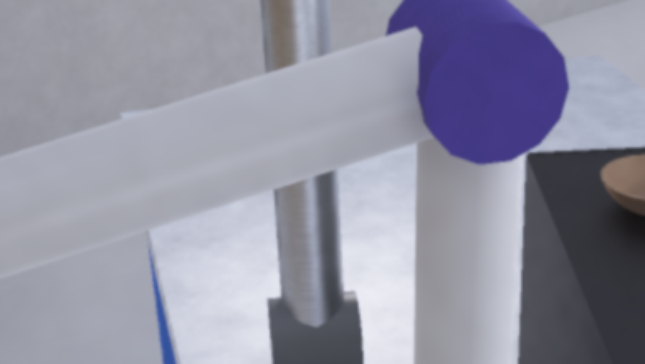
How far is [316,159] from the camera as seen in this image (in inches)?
17.14

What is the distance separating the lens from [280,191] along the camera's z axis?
1.123m

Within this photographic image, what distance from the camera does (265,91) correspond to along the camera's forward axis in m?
0.433

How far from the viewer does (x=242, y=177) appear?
16.99 inches

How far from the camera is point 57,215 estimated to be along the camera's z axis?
1.385 ft

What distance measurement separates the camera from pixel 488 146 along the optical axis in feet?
1.433

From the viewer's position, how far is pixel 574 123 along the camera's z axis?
1.930 m

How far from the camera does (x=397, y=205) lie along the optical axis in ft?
5.569
